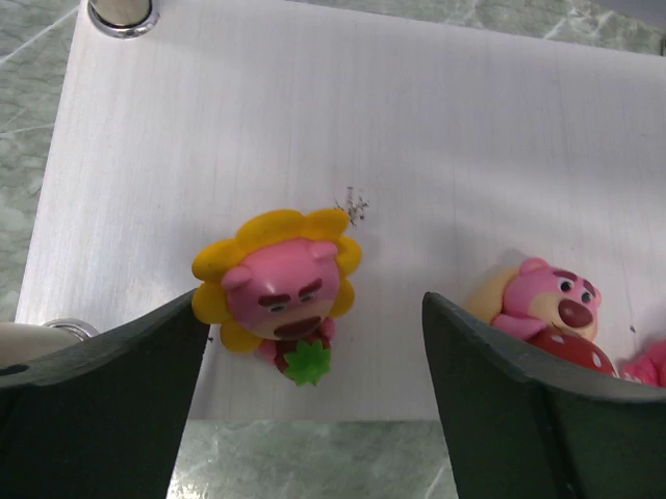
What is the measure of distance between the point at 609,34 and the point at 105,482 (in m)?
0.420

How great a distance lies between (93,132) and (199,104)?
4.7 centimetres

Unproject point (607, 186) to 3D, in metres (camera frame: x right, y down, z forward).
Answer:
(0.142, -0.034, 0.208)

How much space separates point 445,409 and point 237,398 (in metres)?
0.082

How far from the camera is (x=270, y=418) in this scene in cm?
15.9

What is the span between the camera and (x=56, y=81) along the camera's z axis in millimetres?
244

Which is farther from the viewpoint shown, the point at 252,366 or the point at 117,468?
the point at 252,366

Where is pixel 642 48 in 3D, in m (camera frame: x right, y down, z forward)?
(0.248, -0.163, 0.322)

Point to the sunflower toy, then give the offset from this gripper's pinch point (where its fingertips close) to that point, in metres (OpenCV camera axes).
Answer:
[283,294], offset (-0.008, -0.005, -0.030)

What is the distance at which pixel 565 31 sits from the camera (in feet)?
1.030

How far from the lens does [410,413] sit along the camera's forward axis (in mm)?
167

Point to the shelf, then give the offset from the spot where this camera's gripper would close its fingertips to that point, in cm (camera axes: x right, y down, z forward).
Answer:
(312, 124), offset (-0.3, -7.8, 4.2)

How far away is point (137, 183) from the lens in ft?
0.566

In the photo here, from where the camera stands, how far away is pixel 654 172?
21.5 centimetres

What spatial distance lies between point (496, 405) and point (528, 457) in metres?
0.014

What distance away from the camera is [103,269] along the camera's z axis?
16.3 centimetres

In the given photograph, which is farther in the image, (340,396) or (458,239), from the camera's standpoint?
(458,239)

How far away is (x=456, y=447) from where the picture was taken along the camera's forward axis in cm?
10.8
